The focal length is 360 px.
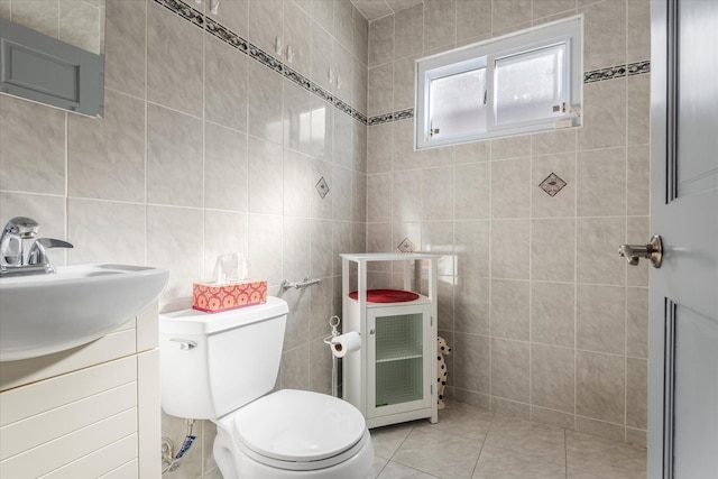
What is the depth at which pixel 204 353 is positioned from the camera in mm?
1146

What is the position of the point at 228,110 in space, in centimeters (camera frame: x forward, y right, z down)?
(148, -54, -53)

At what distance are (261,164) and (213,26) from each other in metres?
0.56

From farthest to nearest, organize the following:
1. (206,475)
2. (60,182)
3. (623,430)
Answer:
(623,430) > (206,475) > (60,182)

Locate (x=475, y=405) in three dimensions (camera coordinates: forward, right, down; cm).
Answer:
(215, 70, 100)

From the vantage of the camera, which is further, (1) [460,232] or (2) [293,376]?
(1) [460,232]

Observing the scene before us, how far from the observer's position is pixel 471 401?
84.9 inches

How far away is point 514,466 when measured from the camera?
62.9 inches

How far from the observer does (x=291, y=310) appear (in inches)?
70.8

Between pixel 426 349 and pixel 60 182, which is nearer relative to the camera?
pixel 60 182

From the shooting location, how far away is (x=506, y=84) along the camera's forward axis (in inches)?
84.0

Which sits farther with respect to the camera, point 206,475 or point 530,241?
point 530,241

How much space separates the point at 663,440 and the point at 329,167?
179cm

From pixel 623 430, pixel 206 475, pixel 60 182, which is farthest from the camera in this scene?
pixel 623 430

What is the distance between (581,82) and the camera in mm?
1875

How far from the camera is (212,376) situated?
1169 millimetres

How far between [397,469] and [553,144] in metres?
1.79

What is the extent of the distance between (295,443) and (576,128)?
1948mm

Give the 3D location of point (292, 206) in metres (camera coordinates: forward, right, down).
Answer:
(1.81, -0.34, -0.16)

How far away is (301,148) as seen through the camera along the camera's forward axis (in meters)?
1.87

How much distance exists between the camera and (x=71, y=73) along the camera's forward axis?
3.29 ft

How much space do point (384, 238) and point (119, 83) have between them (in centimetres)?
166

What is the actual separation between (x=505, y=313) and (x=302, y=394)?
4.17 ft
